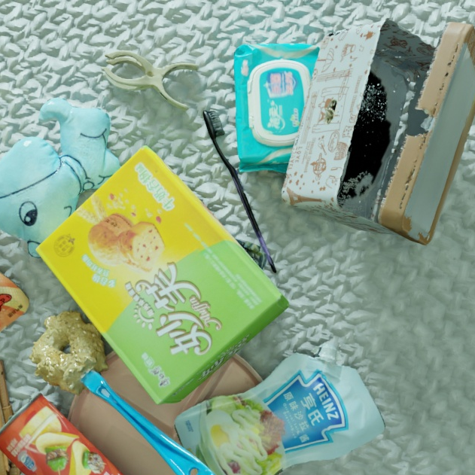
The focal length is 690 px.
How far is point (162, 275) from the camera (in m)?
0.652
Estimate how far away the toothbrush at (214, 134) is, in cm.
73.2
